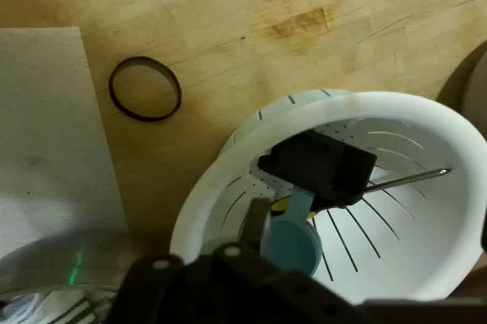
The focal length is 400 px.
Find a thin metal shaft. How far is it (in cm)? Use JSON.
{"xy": [430, 174], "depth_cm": 34.5}
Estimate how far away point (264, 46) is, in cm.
37.5
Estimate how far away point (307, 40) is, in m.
0.382
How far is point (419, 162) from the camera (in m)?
0.392
